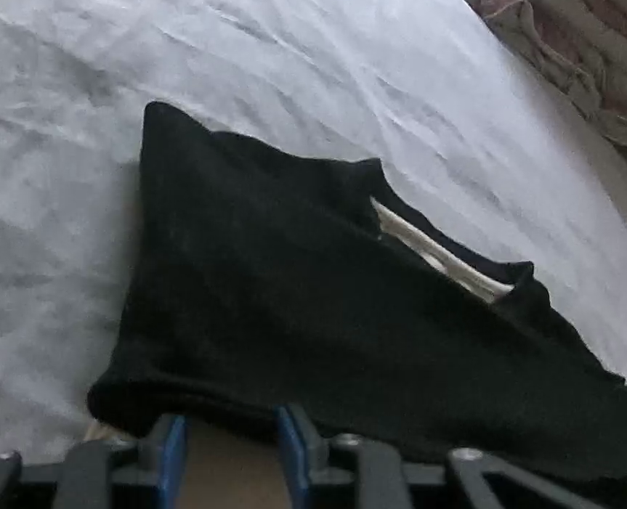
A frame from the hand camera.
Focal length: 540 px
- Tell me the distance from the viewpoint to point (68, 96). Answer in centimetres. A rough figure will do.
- Its depth is about 23 cm.
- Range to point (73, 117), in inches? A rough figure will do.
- 9 in or so.
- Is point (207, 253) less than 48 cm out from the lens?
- yep
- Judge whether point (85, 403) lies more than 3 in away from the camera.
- yep
